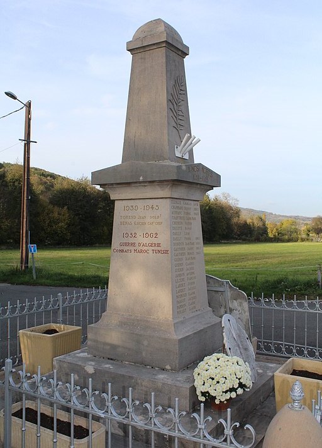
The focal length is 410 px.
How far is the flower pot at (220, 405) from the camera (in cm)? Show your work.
Edge pixels: (210, 403), (230, 402)
Real size ≈ 20.1 cm
Size in pixels = √((230 − 210)² + (403 − 402)²) = 20 px
Distance = focal length × real size ÷ size in pixels = 410 × 20.1 ÷ 20 = 412.1 cm
